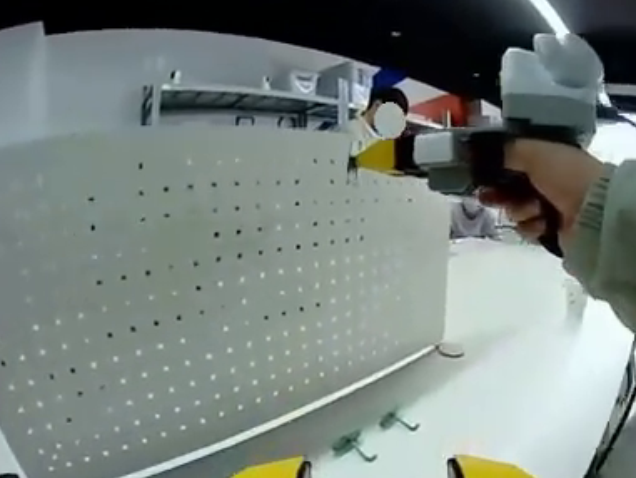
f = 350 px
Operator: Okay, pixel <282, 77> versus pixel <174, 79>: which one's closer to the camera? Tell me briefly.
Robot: pixel <174, 79>
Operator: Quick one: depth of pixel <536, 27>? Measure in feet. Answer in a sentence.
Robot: I'd estimate 9.0 feet.
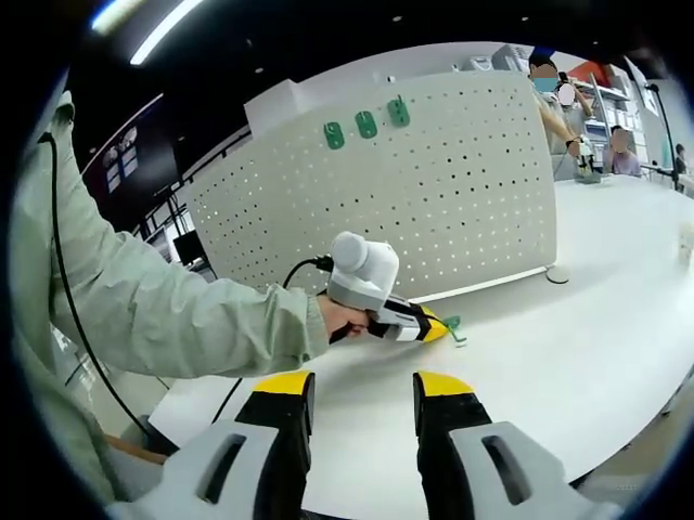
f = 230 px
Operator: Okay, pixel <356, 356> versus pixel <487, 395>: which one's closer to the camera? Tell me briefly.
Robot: pixel <487, 395>
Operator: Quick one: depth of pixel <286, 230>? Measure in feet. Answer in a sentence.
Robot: I'd estimate 1.3 feet.
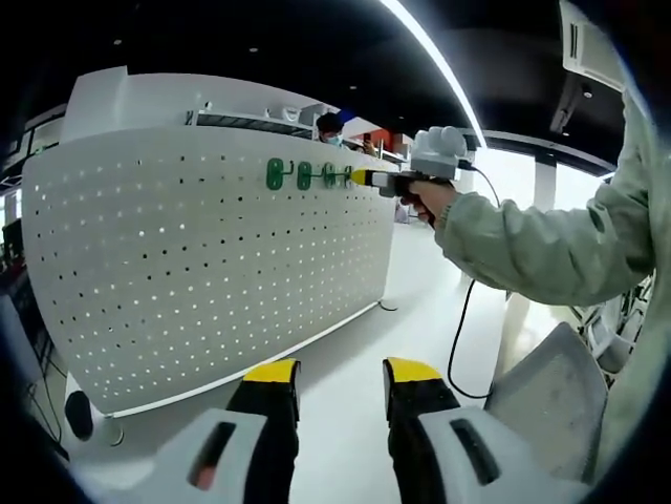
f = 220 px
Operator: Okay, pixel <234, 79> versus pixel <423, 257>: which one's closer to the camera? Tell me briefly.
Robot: pixel <423, 257>
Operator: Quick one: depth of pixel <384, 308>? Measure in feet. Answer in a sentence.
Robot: I'd estimate 1.9 feet.
